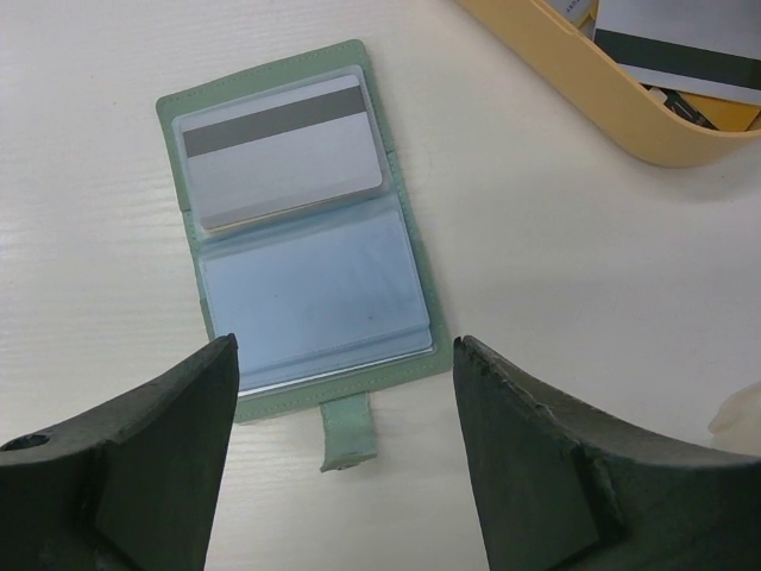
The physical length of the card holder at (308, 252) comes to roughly 16 cm.
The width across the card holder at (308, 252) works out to 10 cm.
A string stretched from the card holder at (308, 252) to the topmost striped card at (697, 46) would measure 19 cm.
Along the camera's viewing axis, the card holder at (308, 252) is 23 cm out.
